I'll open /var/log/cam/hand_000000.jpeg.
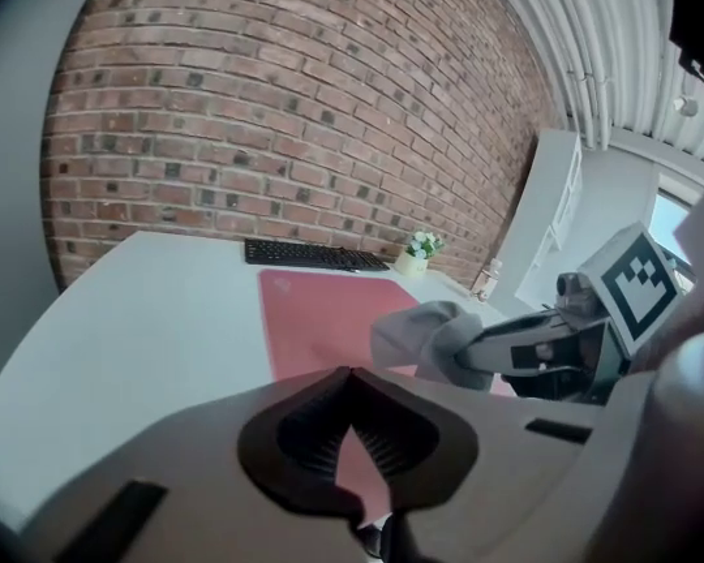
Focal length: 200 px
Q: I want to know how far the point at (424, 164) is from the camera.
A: around 66.0 cm
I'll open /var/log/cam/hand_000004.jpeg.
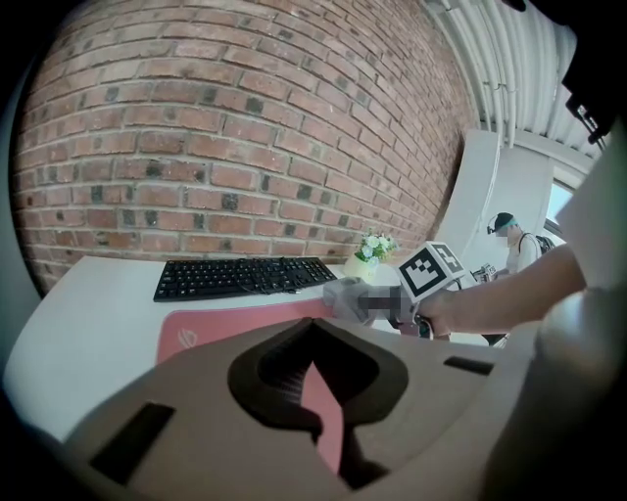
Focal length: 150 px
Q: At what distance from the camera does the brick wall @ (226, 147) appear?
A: around 26.4 cm
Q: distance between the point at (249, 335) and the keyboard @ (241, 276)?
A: around 26.7 cm
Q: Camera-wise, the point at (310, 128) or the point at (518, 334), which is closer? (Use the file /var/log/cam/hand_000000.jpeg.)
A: the point at (518, 334)
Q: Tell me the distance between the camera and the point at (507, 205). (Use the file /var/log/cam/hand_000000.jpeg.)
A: around 109.0 cm
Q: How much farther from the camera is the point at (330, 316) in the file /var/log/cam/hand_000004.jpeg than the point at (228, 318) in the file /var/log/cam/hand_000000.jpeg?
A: 5.3 cm
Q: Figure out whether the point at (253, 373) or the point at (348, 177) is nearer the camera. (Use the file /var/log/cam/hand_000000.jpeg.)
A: the point at (253, 373)
